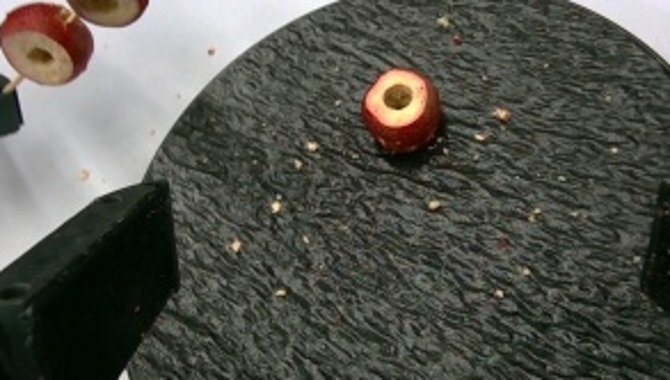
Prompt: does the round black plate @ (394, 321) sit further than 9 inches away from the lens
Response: No.

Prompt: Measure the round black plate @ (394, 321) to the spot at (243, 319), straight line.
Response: 2.1 inches.

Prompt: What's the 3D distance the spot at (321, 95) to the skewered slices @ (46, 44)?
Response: 4.2 inches.

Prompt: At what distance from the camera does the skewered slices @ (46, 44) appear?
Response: 7.3 inches.

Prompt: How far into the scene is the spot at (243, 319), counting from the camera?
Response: 7.0 inches.

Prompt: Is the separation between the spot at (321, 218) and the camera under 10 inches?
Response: Yes.

